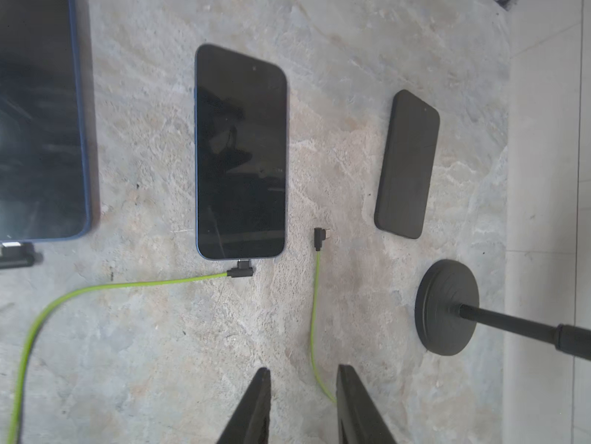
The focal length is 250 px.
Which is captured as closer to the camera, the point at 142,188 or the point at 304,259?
the point at 142,188

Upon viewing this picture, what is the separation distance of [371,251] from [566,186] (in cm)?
31.0

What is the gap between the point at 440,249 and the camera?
32.5 centimetres

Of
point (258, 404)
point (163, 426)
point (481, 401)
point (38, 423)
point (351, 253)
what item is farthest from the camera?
point (481, 401)

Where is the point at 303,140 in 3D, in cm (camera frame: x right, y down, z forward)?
(0.8, -7.1, 24.0)

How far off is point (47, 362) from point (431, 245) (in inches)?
14.64

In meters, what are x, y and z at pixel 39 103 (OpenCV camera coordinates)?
(-0.148, -0.064, 0.153)

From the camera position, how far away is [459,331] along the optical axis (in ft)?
1.01

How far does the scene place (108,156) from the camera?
0.17 meters

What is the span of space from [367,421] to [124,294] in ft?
0.57

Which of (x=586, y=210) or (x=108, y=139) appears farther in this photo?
(x=586, y=210)

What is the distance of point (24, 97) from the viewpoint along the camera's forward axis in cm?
15.1

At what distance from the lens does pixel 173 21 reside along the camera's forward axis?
0.19 meters

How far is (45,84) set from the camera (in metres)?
0.15

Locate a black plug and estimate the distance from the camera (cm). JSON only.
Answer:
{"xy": [242, 271], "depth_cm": 20.2}

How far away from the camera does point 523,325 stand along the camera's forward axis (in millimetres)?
242

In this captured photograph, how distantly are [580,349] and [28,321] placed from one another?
41.7 centimetres

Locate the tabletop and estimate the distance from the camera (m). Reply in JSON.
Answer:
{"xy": [151, 346], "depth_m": 0.176}

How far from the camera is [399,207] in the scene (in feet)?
0.93
